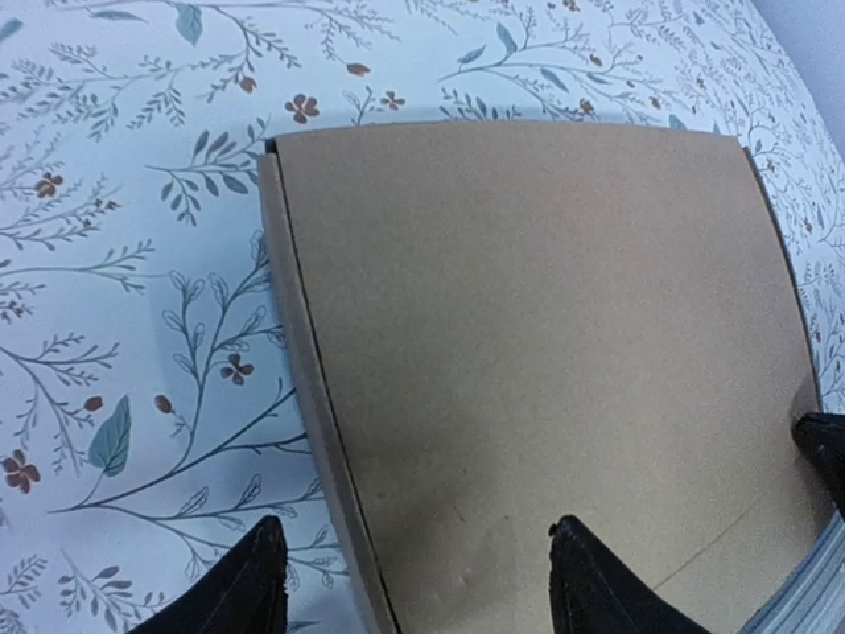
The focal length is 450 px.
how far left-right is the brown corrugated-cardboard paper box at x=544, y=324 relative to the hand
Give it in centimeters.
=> Right by 3.9 cm.
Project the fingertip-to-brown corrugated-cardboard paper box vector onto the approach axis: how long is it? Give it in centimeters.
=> 6.1 cm.
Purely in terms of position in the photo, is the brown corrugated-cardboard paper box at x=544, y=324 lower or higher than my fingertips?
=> Higher.
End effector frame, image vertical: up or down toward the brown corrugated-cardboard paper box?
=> Up.
